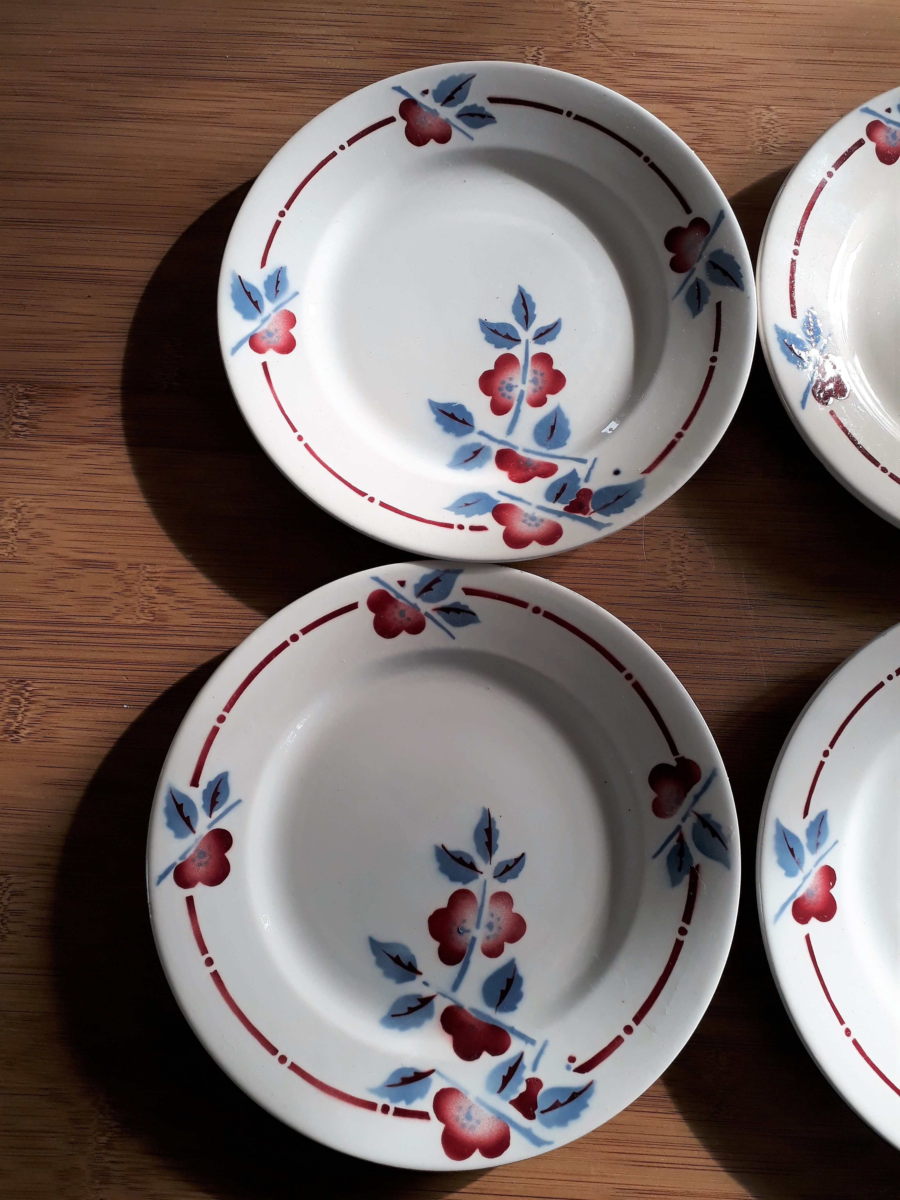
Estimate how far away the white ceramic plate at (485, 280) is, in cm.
35.6
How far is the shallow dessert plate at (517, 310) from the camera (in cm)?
35.6
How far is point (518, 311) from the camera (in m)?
0.345
